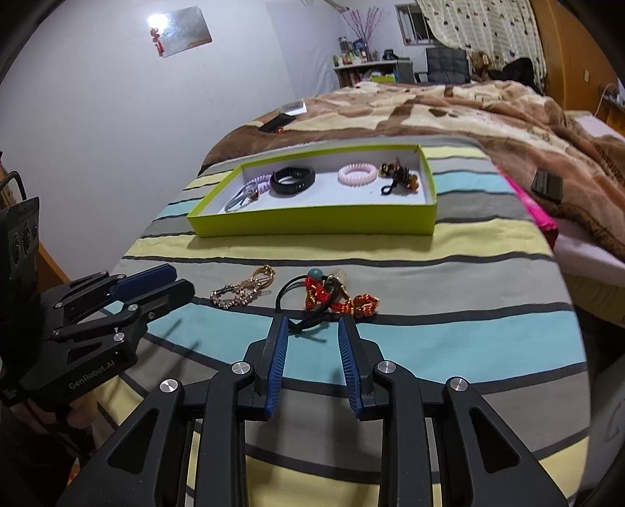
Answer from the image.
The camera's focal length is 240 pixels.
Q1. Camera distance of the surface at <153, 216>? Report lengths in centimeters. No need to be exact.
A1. 133

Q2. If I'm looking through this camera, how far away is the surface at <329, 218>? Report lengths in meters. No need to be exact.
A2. 0.21

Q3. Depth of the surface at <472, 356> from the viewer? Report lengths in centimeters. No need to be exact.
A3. 11

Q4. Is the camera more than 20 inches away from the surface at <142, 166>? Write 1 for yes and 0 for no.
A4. 1

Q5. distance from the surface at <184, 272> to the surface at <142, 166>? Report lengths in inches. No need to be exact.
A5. 56

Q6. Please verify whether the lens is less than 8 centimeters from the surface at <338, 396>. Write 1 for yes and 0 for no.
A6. 0

